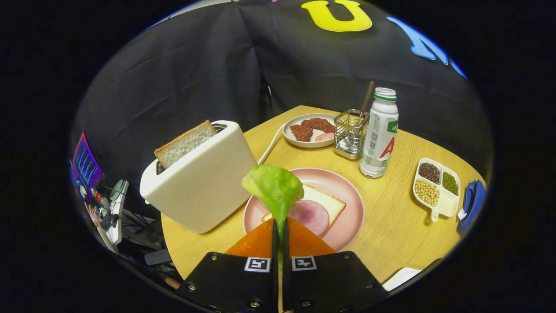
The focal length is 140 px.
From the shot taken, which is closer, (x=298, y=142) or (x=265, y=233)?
(x=265, y=233)

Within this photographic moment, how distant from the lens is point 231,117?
820 mm

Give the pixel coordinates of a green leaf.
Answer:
(274, 186)

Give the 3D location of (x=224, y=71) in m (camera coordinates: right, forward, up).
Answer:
(-0.313, 0.658, 0.575)

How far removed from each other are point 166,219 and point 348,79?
858 millimetres

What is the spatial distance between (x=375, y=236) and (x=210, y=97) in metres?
0.936

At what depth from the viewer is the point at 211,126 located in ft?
0.797

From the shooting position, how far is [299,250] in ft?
0.255

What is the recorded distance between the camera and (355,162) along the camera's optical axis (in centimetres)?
31.3

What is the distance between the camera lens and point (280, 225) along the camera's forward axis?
11.9 cm

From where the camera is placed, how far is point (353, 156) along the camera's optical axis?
30.8 cm

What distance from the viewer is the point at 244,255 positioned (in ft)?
0.229

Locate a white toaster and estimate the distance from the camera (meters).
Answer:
(203,178), 0.204 meters

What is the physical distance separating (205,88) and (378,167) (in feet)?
2.874

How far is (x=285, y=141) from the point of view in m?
0.461

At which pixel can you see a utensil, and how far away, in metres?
[351, 132], 0.289 metres

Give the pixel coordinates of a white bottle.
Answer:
(379, 132)

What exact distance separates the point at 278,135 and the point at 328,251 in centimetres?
45.7

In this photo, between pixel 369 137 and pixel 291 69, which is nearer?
pixel 369 137

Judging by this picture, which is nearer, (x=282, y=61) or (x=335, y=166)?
(x=335, y=166)

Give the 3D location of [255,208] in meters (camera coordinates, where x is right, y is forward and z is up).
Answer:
(-0.042, 0.252, -0.110)

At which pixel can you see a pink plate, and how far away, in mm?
[348, 192], 229 mm
